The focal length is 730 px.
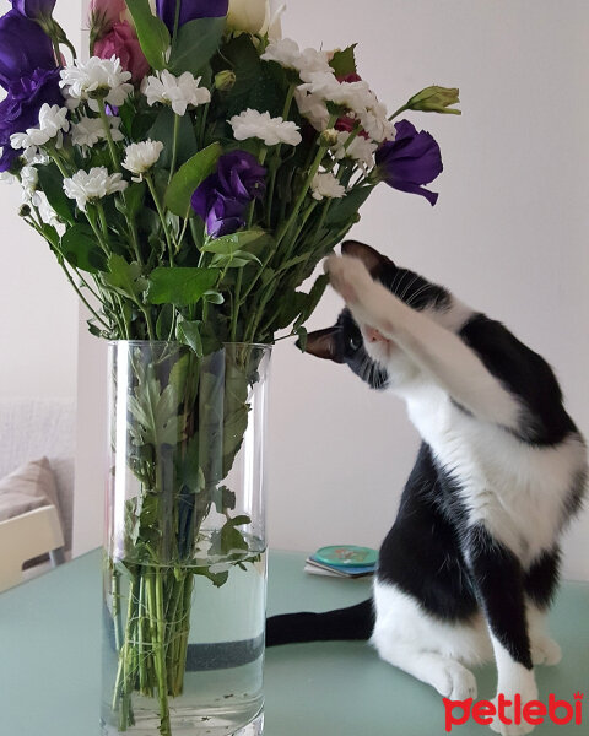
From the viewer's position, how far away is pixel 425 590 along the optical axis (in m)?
0.80

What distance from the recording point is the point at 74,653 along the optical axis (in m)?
0.77

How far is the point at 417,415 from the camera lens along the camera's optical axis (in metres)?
0.83

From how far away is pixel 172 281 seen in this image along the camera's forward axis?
1.52ft

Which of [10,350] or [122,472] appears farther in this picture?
[10,350]

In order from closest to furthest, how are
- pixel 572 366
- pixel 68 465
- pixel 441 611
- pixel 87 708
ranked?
pixel 87 708 < pixel 441 611 < pixel 572 366 < pixel 68 465

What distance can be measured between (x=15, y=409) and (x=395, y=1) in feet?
4.47

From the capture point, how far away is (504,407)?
2.35 feet

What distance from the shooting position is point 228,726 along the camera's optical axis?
56 cm

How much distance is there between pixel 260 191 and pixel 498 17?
0.84 metres

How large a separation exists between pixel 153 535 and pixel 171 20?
35cm

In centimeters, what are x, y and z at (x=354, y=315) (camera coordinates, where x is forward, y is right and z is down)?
(73, 6, -5)

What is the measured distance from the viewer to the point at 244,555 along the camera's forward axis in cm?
56

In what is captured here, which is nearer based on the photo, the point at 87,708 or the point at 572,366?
the point at 87,708

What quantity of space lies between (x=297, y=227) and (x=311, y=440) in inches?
30.0

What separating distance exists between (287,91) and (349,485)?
2.75ft

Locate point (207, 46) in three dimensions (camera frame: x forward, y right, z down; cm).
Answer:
(46, -5, -20)

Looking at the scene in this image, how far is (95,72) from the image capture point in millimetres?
447

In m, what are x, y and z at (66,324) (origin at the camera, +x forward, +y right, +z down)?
(1.97, -0.62, -0.12)

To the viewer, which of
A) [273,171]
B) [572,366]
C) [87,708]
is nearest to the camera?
[273,171]

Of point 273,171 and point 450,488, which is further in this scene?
point 450,488

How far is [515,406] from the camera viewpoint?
72cm

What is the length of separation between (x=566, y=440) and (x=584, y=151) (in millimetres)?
531
